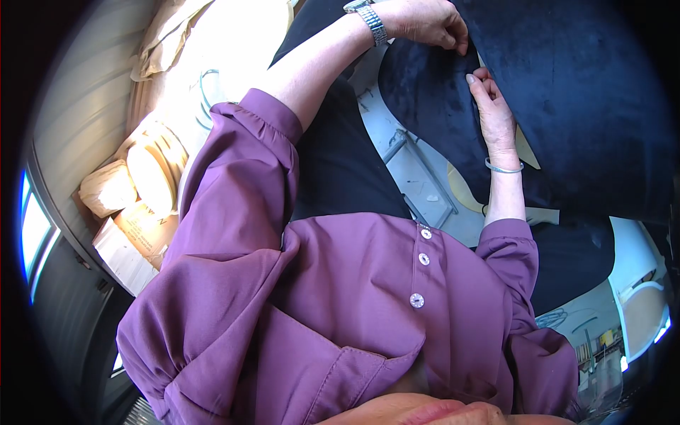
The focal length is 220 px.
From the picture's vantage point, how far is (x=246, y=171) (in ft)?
0.60

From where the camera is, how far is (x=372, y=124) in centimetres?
61.6

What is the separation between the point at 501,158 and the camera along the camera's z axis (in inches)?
10.03

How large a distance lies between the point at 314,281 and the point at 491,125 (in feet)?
0.97

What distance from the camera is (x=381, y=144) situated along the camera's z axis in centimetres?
65.2

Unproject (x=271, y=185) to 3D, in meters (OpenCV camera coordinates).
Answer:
(-0.088, -0.035, 0.209)

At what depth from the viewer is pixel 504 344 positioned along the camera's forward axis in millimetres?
160

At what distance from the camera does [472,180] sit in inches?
16.97

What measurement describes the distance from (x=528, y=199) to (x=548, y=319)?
1922 mm

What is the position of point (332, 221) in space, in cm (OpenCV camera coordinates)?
(-2.5, 0.2, 22.7)

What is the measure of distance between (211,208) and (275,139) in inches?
3.70

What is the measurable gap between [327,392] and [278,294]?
0.247 feet

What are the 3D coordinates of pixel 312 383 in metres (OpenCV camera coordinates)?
(-0.025, 0.091, 0.093)

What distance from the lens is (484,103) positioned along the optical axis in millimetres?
235

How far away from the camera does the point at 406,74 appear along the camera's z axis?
13.38 inches

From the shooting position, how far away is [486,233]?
30.1 centimetres
